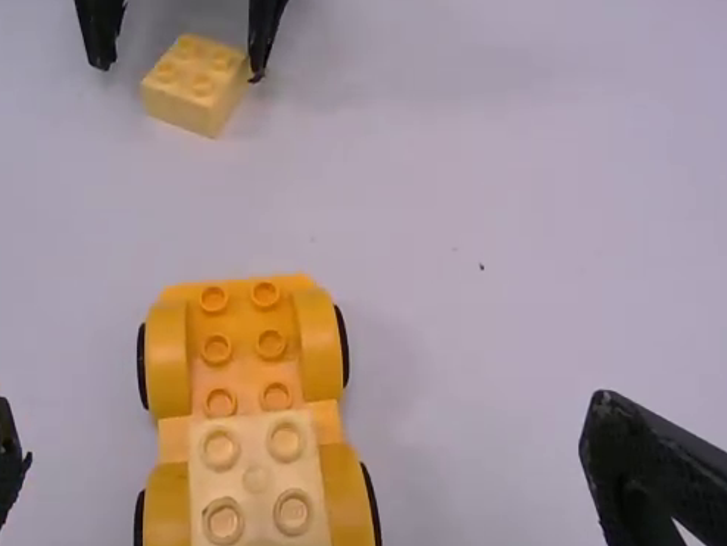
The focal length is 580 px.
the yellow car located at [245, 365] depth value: 168 mm
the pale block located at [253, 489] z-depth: 133 mm
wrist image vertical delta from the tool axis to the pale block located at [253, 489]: down: 42 mm
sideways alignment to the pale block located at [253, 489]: left: 11 mm
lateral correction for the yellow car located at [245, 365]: left
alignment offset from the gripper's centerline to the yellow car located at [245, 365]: left: 16 mm, down: 40 mm
